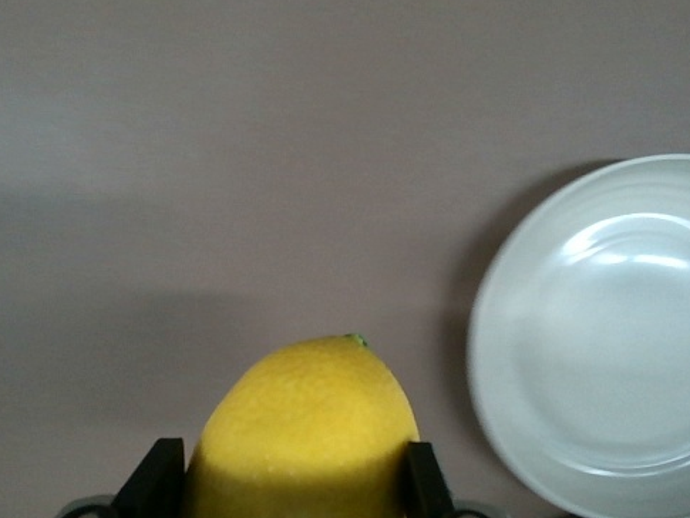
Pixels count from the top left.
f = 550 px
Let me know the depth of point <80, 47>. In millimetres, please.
about 281 millimetres
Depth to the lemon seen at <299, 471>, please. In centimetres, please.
about 13.2 centimetres
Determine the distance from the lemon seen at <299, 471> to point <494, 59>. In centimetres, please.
about 24.2 centimetres
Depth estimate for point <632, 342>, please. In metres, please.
about 0.301 metres
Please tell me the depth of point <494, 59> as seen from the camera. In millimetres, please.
about 294 millimetres
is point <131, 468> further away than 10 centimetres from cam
yes
